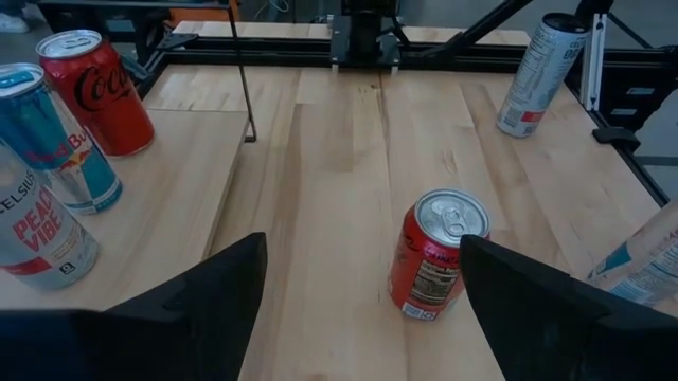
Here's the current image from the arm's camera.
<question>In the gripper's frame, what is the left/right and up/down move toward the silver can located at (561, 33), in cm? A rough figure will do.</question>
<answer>24 cm right and 10 cm up</answer>
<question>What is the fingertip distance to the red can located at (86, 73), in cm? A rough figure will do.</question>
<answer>About 35 cm</answer>
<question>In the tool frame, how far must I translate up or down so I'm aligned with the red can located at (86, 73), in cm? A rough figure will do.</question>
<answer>5 cm up</answer>
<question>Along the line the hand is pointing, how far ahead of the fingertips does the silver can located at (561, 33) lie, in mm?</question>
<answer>About 336 mm</answer>
